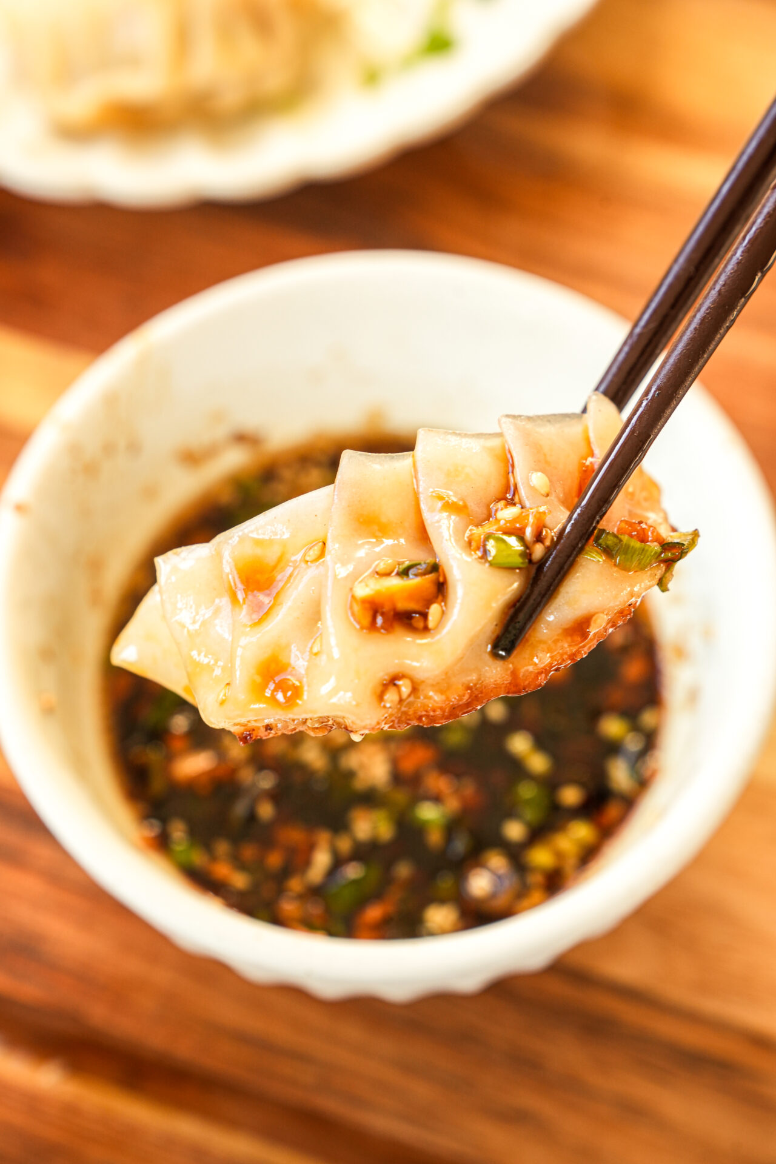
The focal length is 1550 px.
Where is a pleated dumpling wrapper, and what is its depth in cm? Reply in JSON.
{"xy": [401, 585], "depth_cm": 23.1}
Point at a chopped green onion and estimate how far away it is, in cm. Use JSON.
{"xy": [642, 551], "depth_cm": 22.6}
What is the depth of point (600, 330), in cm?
29.0
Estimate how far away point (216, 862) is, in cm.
31.5
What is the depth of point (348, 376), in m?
0.33
